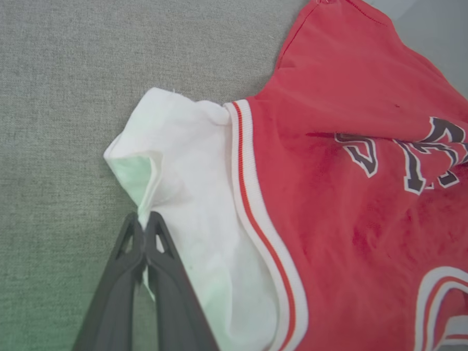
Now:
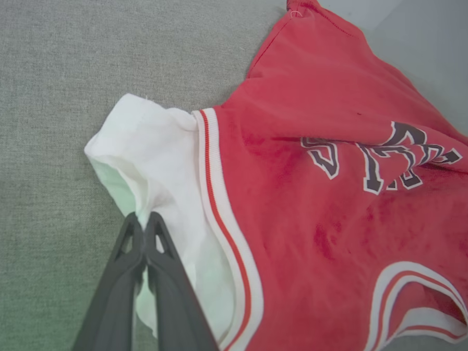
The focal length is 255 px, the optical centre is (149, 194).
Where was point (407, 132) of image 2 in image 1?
[446, 129]
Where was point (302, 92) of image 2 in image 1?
[337, 83]
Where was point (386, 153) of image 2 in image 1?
[426, 150]
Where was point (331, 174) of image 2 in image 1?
[369, 172]
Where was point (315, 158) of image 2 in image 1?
[353, 154]
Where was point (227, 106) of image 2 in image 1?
[262, 97]
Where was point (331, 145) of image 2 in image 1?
[368, 141]
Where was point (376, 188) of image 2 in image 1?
[418, 188]
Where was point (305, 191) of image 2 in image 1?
[346, 191]
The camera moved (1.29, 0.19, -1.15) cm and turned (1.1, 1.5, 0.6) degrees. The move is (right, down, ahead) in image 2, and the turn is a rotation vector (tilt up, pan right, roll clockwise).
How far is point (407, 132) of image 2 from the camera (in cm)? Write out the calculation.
In image 1: (446, 129)
Lens distortion: too large to triangulate
Estimated depth ≈ 20.3 cm
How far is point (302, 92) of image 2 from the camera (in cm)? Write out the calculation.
In image 1: (337, 83)
Lens distortion: too large to triangulate
Estimated depth ≈ 21.0 cm
